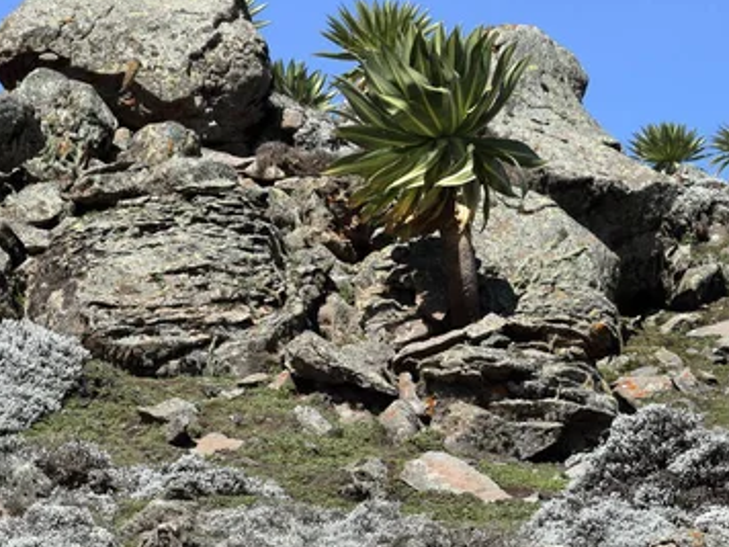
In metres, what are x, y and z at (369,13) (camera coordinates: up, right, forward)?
(4.69, 0.09, 33.46)

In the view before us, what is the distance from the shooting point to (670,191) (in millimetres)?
33392

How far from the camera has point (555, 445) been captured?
2517cm

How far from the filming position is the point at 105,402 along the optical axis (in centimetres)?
2585

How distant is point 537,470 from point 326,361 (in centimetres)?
369

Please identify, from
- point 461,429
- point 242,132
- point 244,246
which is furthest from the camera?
point 242,132

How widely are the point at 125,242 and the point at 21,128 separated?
5245 mm

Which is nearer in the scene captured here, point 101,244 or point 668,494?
point 668,494

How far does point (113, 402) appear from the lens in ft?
85.1

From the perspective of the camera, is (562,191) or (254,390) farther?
(562,191)

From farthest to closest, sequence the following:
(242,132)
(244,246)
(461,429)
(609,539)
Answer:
(242,132) → (244,246) → (461,429) → (609,539)

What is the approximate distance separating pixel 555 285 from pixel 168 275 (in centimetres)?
622

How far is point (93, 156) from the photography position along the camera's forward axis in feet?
110

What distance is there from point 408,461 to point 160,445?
321cm

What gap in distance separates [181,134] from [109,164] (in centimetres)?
175

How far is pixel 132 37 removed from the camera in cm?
3521

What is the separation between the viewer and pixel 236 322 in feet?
92.9

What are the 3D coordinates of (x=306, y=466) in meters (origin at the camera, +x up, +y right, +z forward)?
(-2.41, -0.73, 23.31)

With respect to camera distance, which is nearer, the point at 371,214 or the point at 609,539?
the point at 609,539

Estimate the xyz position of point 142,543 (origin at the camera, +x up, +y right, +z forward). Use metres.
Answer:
(-2.74, -2.25, 18.85)

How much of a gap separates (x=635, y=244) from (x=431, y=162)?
5.80 metres

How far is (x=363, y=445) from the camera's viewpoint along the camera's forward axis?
24.5 metres

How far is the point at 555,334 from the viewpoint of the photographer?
2832cm
